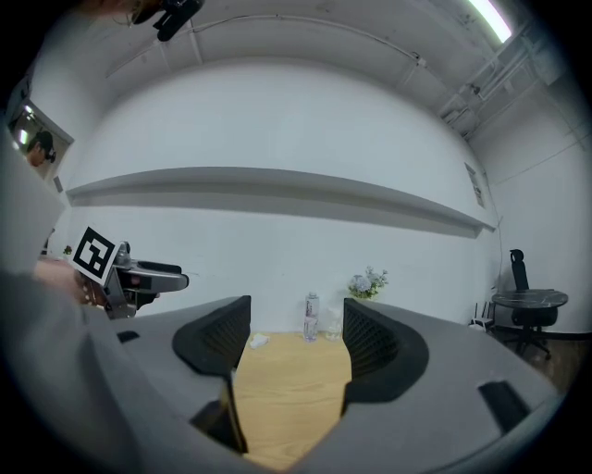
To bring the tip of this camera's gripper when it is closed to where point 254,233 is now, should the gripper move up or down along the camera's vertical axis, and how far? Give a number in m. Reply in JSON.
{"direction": "up", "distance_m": 0.053}

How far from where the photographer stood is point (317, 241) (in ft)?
2.34

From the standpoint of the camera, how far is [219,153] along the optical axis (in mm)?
561

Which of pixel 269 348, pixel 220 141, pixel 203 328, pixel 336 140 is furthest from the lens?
pixel 336 140

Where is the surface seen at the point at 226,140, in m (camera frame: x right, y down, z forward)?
(-0.351, -0.468, 0.579)

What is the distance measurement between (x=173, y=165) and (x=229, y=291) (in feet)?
2.28

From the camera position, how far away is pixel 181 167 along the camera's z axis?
0.53 meters

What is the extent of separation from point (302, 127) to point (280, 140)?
0.16m

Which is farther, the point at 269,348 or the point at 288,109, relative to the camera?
the point at 288,109

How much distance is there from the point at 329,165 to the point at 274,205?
0.34 metres

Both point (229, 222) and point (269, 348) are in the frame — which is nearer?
point (269, 348)

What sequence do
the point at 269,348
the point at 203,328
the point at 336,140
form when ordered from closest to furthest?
the point at 203,328 → the point at 269,348 → the point at 336,140

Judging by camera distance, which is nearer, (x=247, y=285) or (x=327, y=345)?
(x=327, y=345)

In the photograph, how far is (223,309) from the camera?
68mm

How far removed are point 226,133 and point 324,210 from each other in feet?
2.19

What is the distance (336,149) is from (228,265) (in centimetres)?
79.2

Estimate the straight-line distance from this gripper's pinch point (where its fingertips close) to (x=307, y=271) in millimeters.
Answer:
589

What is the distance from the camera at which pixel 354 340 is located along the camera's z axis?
6.9 centimetres

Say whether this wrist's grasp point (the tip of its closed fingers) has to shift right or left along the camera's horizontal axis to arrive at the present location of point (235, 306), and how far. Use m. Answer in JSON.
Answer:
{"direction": "left", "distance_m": 0.030}

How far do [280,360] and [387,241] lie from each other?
32.38 inches

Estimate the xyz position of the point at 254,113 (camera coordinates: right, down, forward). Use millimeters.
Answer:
(-238, -689, 636)

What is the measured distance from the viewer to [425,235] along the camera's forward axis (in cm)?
82.3

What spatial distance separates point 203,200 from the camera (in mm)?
675

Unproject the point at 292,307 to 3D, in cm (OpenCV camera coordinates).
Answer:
(-1.8, 36.1, 63.3)

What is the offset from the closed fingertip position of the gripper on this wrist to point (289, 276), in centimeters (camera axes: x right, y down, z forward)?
(-2.4, 15.4, 55.5)

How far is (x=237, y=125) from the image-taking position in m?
0.60

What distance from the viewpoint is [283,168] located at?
22.75 inches
